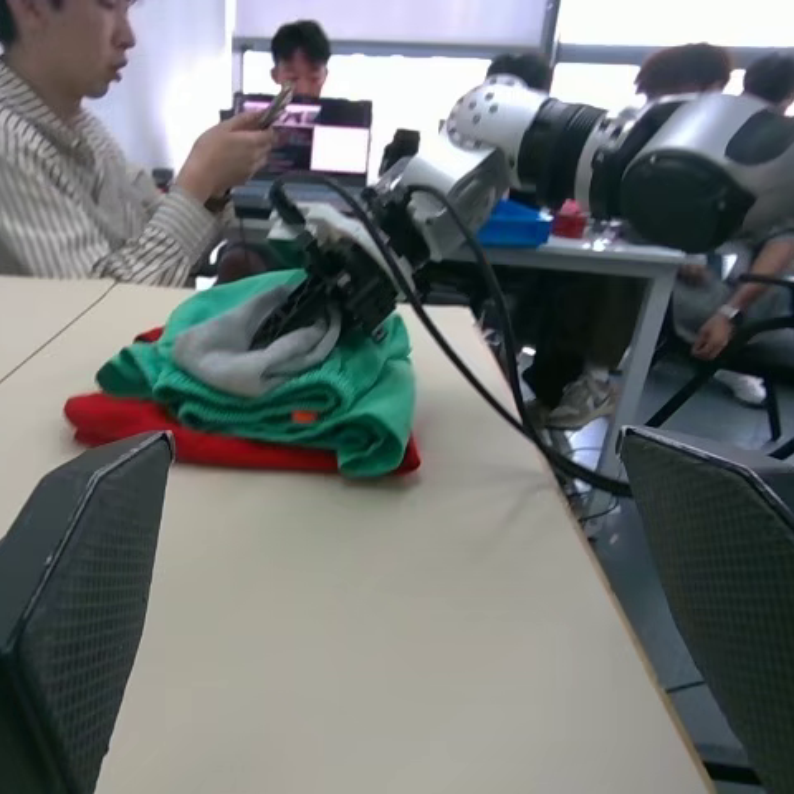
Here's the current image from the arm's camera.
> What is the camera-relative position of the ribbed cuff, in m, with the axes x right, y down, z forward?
(-0.188, -0.239, 0.868)
